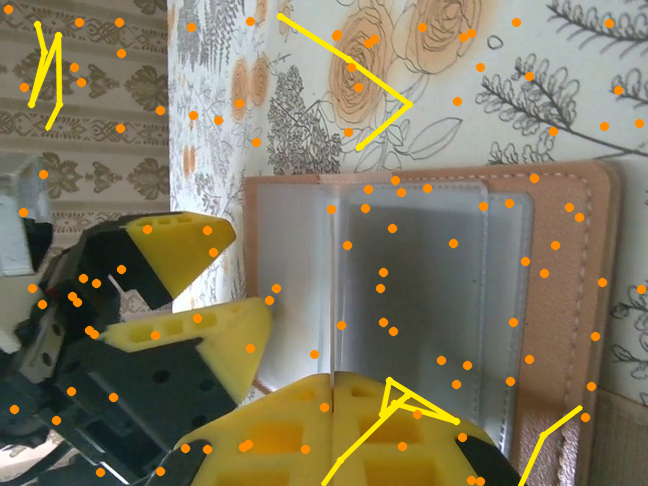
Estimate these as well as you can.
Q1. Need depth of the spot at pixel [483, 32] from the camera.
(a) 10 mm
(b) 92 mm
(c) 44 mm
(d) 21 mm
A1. b

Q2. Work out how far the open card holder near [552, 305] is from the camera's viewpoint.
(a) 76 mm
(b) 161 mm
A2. a

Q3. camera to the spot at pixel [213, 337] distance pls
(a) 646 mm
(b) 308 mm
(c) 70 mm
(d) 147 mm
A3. d

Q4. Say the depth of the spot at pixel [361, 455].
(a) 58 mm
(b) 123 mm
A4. a

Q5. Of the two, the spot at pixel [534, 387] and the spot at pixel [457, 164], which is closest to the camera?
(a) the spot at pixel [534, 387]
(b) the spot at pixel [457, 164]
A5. a

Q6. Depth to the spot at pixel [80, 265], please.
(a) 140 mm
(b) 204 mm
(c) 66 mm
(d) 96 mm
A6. b

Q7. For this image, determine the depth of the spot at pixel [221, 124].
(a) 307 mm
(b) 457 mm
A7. a

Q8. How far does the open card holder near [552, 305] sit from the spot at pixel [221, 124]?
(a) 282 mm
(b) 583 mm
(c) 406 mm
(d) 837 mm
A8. a

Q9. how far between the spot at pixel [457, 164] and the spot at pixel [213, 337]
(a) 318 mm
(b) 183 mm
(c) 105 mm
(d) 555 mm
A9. c

